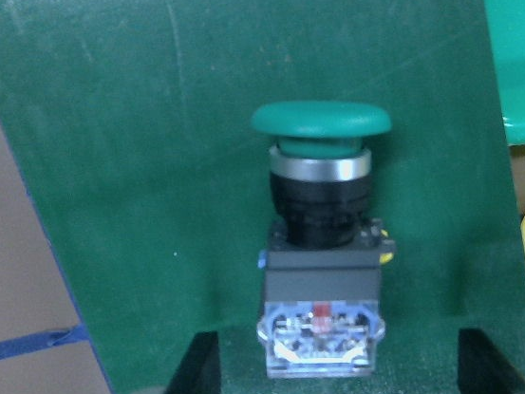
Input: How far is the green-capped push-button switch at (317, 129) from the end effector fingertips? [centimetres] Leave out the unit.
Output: 8.8
